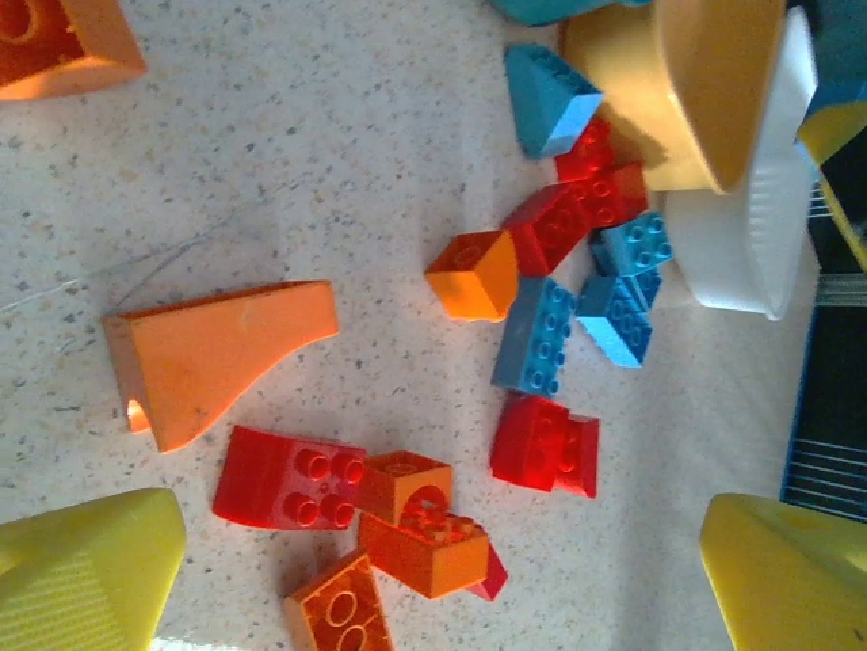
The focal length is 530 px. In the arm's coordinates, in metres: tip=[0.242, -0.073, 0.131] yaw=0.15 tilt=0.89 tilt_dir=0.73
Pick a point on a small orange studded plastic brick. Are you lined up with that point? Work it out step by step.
Small orange studded plastic brick: pixel (474, 274)
Where the gripper would land, going straight down: (188, 418)
Error right in the image ~ 0.108 m
Error up in the image ~ 0.051 m
Image right, in the arm's axes = (cos(yaw), sin(yaw)) = (cos(0.15), sin(0.15)) = (0.989, 0.149)
Image up, in the arm's axes = (-sin(yaw), cos(yaw)) = (-0.149, 0.989)
Move = error right * image right + error up * image up = 0.108 * (0.989, 0.149) + 0.051 * (-0.149, 0.989) = (0.099, 0.067) m
Goal = tip + move = (0.242, -0.073) + (0.099, 0.067) = (0.341, -0.006) m
Distance to move = sqrt(0.099**2 + 0.067**2) = 0.120 m
Lined up (within 0.02 m)? 0.120 >= 0.02, so no
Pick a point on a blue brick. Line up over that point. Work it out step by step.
Blue brick: pixel (531, 358)
Where the gripper would land, going straight down: (188, 418)
Error right in the image ~ 0.168 m
Error up in the image ~ 0.011 m
Image right, in the arm's axes = (cos(yaw), sin(yaw)) = (cos(0.15), sin(0.15)) = (0.989, 0.149)
Image up, in the arm's axes = (-sin(yaw), cos(yaw)) = (-0.149, 0.989)
Move = error right * image right + error up * image up = 0.168 * (0.989, 0.149) + 0.011 * (-0.149, 0.989) = (0.165, 0.036) m
Goal = tip + move = (0.242, -0.073) + (0.165, 0.036) = (0.407, -0.037) m
Distance to move = sqrt(0.165**2 + 0.036**2) = 0.169 m
Lined up before moving (within 0.02 m)? 0.169 >= 0.02, so no
